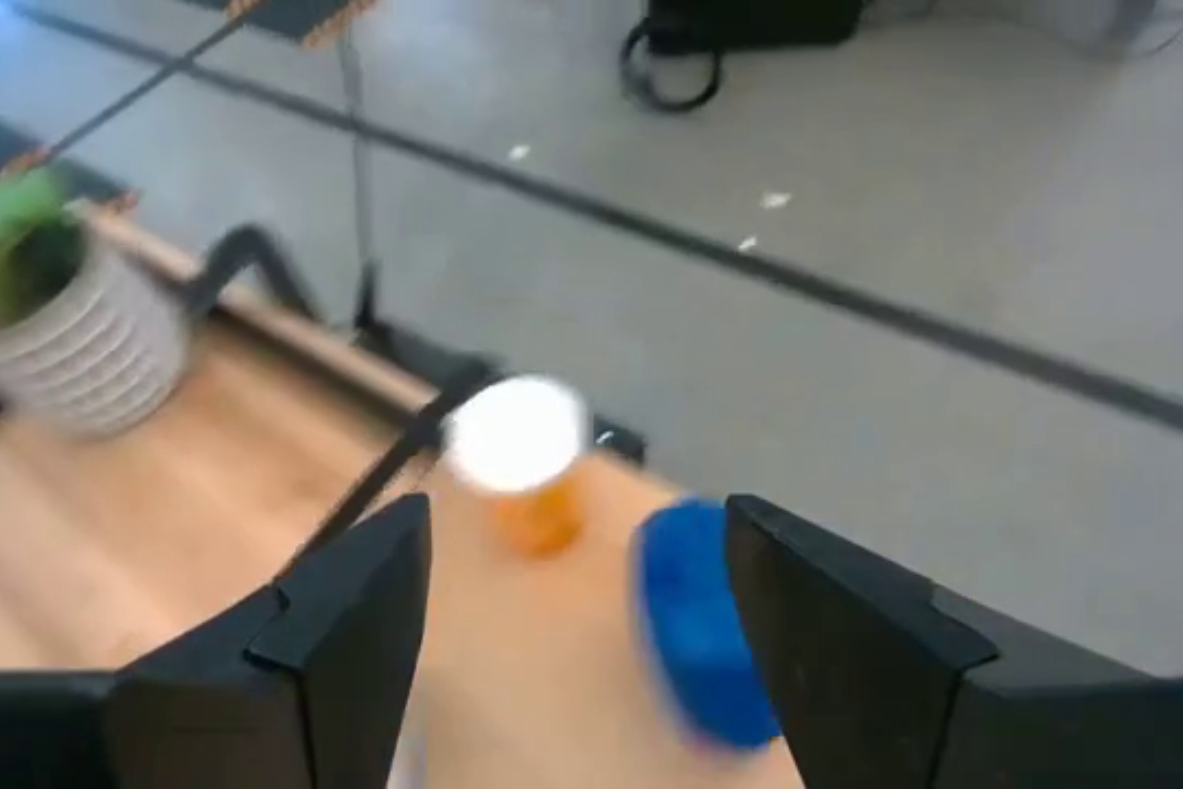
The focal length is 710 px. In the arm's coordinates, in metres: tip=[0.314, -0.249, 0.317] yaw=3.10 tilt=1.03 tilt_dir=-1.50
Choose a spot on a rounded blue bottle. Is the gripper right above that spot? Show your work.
Rounded blue bottle: at (699, 614)
Going straight down, the gripper lands at: (637, 757)
Offset right in the image ≈ 0.021 m
Offset up in the image ≈ 0.017 m
Image right, in the arm's axes = (cos(yaw), sin(yaw)) = (cos(3.10), sin(3.10)) = (-0.999, 0.042)
Image up, in the arm's axes = (-sin(yaw), cos(yaw)) = (-0.042, -0.999)
Move = offset right * image right + offset up * image up = 0.021 * (-0.999, 0.042) + 0.017 * (-0.042, -0.999) = (-0.022, -0.016) m
Goal = tip + move = (0.314, -0.249) + (-0.022, -0.016) = (0.292, -0.265) m
Distance to move = sqrt((-0.022)^2 + (-0.016)^2) = 0.027 m
Lined up (within 0.02 m)? 0.027 >= 0.02, so no
